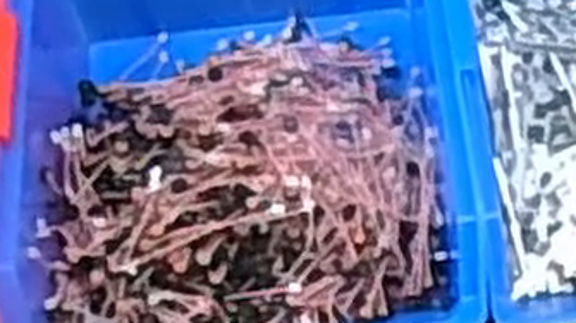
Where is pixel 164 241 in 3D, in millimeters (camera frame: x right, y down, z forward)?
(-33, 21, 353)

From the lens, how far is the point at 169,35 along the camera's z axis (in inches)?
16.73

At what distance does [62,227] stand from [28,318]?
0.03m

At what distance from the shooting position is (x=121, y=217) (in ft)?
1.18

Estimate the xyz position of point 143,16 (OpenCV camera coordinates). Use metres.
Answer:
(-0.046, -0.047, 0.420)

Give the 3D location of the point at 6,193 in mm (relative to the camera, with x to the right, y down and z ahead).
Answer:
(-72, 8, 339)

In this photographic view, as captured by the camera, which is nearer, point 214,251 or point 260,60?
point 214,251

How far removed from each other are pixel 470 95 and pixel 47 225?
117mm

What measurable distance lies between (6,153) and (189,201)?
0.165ft

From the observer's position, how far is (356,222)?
358 millimetres

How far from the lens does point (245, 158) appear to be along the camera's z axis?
0.37 metres

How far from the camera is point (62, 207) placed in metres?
0.36

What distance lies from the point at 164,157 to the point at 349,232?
0.06 metres

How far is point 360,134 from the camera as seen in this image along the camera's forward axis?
0.38 metres

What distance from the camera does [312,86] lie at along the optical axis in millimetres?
395

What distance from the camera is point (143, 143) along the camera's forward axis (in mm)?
368

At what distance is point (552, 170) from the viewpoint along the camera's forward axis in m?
0.36

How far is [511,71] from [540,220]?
0.148 feet

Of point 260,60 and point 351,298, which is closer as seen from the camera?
point 351,298

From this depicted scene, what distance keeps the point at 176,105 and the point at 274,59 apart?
3.6cm
